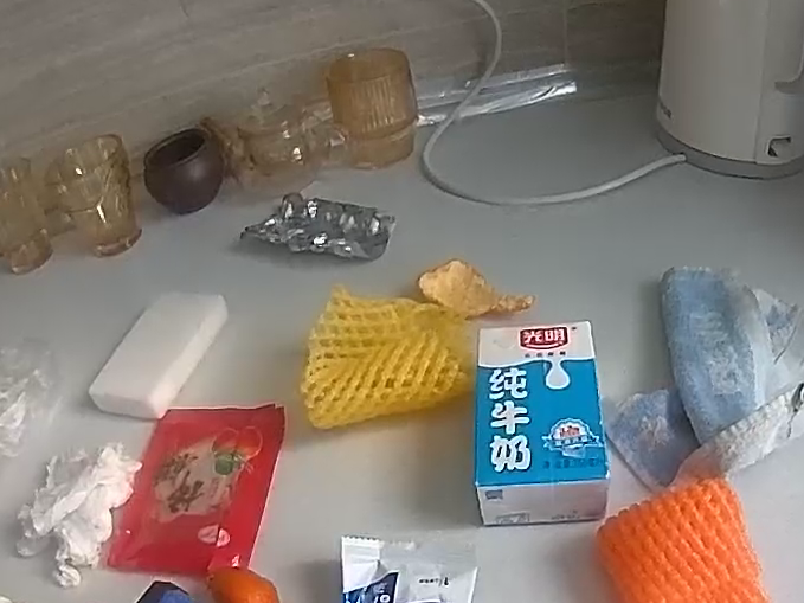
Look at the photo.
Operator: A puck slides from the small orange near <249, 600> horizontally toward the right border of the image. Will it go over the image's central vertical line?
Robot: yes
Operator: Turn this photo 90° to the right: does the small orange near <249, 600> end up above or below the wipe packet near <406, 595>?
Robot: above
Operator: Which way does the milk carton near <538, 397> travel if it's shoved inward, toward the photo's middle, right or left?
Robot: left
